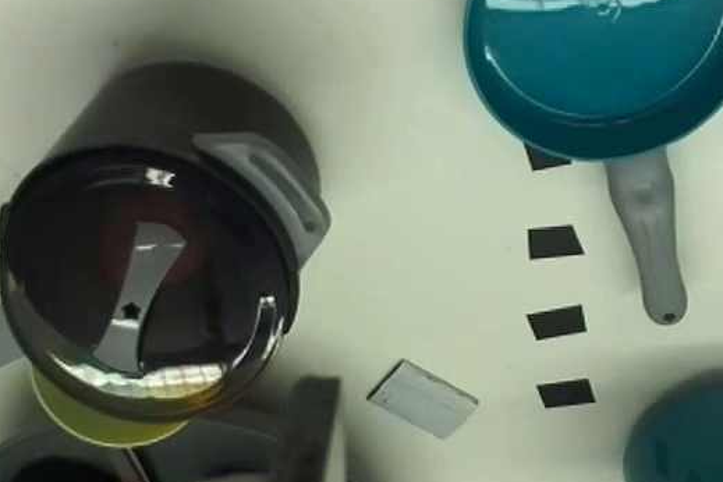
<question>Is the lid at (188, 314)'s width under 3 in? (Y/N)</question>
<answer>N</answer>
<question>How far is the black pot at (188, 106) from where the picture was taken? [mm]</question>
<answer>390 mm</answer>
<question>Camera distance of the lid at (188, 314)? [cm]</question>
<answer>40.8 cm</answer>
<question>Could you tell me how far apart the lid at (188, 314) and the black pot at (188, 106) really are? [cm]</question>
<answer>8.2 cm</answer>
